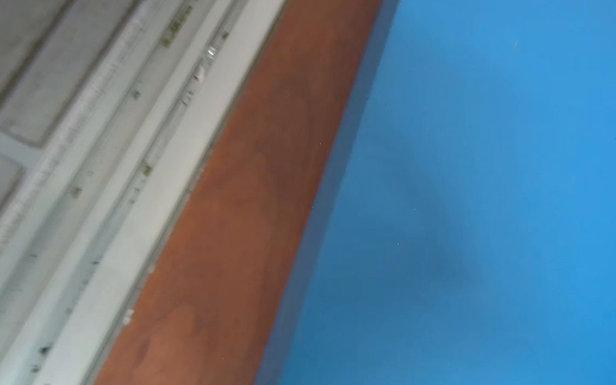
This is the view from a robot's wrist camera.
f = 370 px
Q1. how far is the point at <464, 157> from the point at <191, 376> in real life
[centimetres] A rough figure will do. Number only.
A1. 19

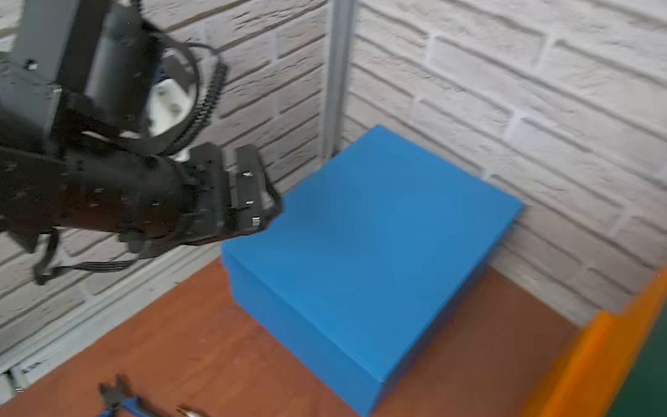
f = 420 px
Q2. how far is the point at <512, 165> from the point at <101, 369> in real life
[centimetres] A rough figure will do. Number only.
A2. 60

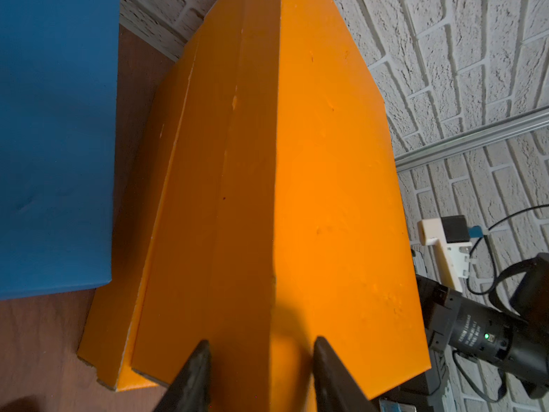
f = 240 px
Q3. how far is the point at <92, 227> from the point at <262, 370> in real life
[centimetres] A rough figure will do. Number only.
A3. 14

